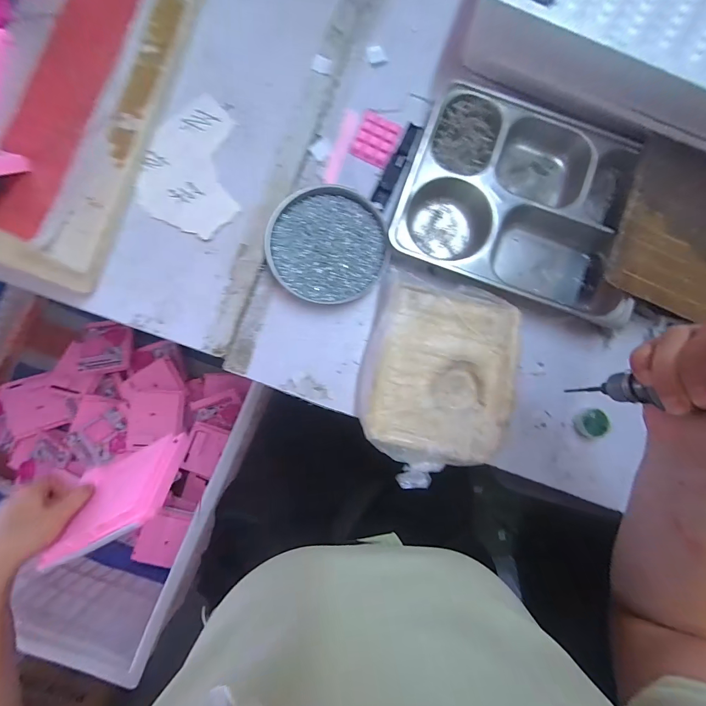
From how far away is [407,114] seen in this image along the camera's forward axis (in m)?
0.44

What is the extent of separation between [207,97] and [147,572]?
988 millimetres

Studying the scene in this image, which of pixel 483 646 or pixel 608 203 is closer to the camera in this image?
pixel 483 646

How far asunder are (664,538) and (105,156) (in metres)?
0.65

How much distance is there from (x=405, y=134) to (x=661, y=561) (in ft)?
1.63

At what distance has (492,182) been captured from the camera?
40.6 cm

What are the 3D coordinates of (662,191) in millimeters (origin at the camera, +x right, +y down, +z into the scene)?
(343, -179, 392)

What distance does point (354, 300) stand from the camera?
41.4 cm

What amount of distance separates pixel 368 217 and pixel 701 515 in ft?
1.28

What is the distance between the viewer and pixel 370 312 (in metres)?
0.41

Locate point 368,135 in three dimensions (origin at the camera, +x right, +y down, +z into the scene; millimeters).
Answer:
(19, -266, 432)

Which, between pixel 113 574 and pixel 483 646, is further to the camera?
pixel 113 574

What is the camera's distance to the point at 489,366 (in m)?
0.39

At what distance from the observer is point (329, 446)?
455mm

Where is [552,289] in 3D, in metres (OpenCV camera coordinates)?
(0.245, -0.078, 0.435)

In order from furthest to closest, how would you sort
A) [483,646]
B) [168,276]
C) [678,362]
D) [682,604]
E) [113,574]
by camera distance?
[113,574]
[168,276]
[682,604]
[483,646]
[678,362]

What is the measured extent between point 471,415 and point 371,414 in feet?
0.37

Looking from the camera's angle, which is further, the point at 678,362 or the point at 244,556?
the point at 244,556

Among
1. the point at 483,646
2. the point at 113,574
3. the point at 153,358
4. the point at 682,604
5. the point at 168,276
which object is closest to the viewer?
the point at 483,646

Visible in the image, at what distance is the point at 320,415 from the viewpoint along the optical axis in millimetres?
464

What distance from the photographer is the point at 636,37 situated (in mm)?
352

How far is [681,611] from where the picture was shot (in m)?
0.28

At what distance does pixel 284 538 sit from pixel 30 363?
1.07 m
